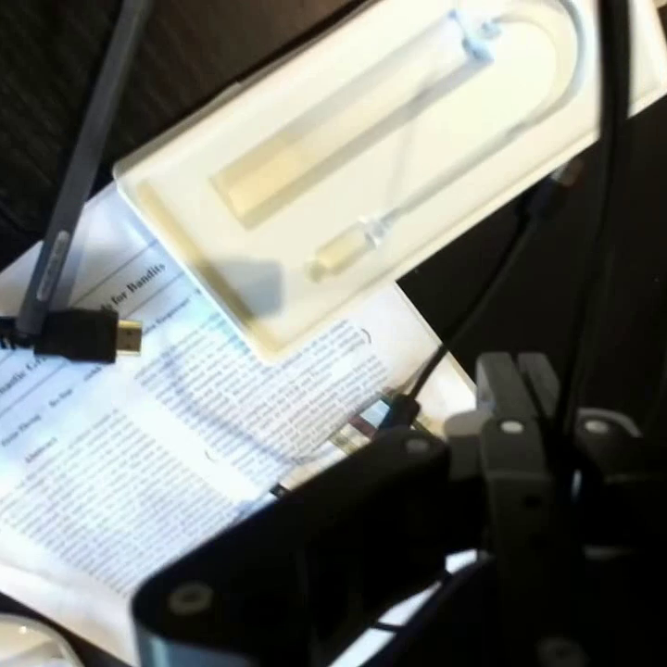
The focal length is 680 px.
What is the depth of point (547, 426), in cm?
14.4
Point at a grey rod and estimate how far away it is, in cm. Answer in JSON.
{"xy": [82, 166], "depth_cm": 23.3}
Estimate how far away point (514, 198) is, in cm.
30.3
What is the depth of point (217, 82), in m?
0.245
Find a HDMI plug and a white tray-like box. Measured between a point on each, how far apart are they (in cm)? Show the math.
HDMI plug: at (79, 336), depth ≈ 25.4 cm
White tray-like box: at (264, 307), depth ≈ 26.6 cm
Gap across the image ≈ 6.8 cm
Depth gap = 26.6 − 25.4 = 1.2 cm
Straight-line distance = √(gap across the image² + depth gap²) = √(6.8² + 1.2²) = 6.9 cm
